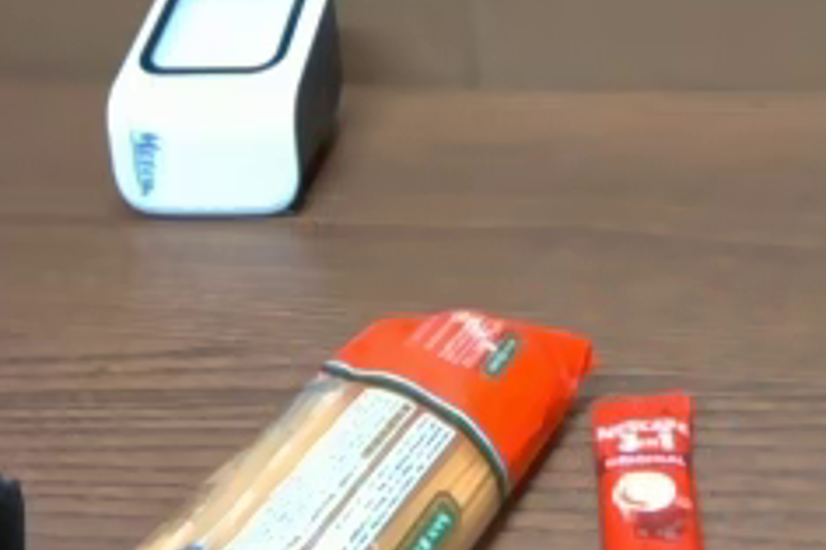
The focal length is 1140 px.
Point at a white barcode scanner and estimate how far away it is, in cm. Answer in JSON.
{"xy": [232, 75], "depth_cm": 52.0}
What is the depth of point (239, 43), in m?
0.536
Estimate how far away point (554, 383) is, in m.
0.371
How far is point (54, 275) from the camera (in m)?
0.494
